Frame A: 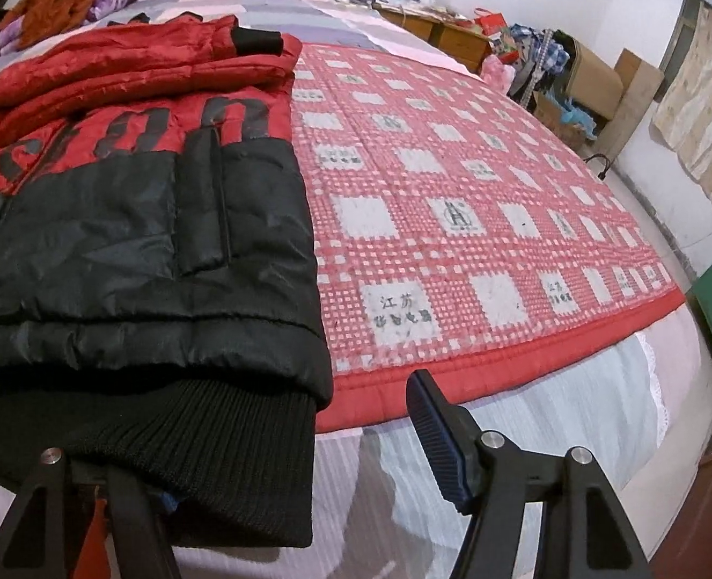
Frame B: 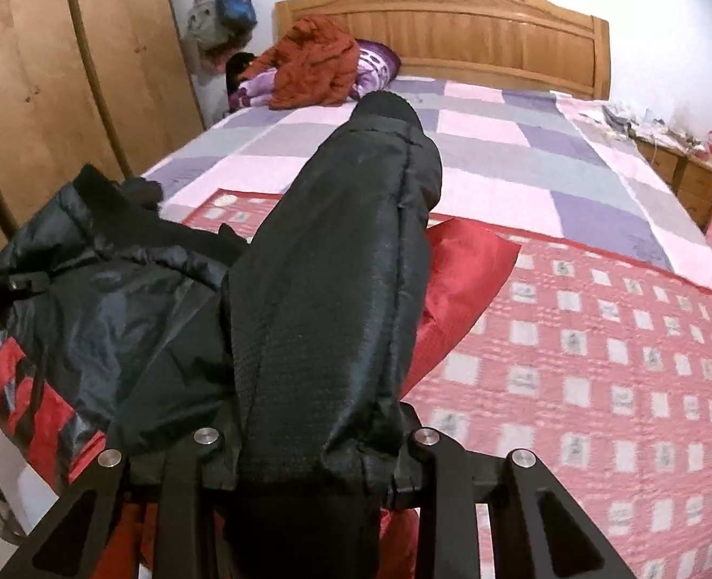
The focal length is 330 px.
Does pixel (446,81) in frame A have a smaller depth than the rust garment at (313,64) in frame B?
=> yes
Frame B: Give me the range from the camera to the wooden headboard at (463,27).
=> approximately 124.5 cm
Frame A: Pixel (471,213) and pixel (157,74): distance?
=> approximately 31.3 cm
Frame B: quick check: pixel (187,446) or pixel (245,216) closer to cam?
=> pixel (187,446)
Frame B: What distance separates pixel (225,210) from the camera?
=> approximately 66.7 cm
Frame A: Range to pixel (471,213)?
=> approximately 25.3 cm
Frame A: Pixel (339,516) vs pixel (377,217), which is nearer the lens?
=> pixel (339,516)
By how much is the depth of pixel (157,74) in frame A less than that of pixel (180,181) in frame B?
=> 61.1 cm
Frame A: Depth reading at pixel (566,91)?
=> approximately 171.8 cm
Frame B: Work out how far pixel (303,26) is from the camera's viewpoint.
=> approximately 120.9 cm
